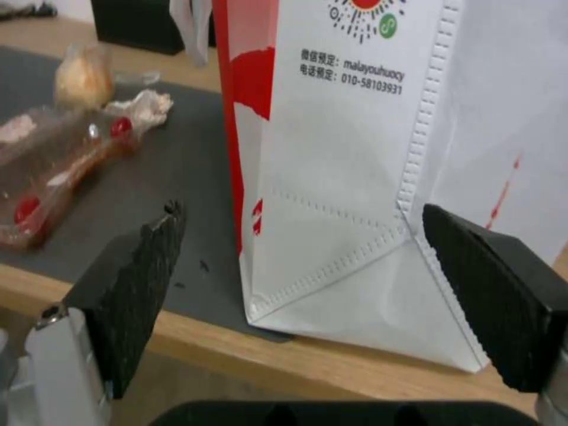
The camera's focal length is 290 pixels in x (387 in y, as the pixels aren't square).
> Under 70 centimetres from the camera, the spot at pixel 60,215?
Yes
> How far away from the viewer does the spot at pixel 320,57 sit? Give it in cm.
Roughly 16.0 centimetres
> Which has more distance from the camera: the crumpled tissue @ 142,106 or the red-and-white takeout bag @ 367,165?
The crumpled tissue
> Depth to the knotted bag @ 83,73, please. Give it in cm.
Roughly 43.6 centimetres
